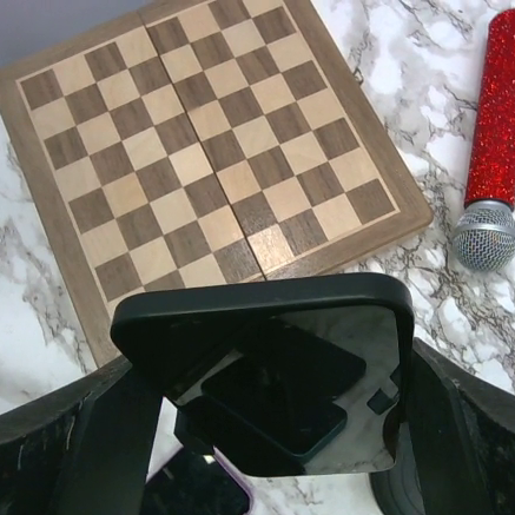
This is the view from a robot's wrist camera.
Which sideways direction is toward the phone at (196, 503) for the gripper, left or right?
Left
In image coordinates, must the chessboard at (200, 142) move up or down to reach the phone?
Down
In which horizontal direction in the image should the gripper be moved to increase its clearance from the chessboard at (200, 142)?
Right
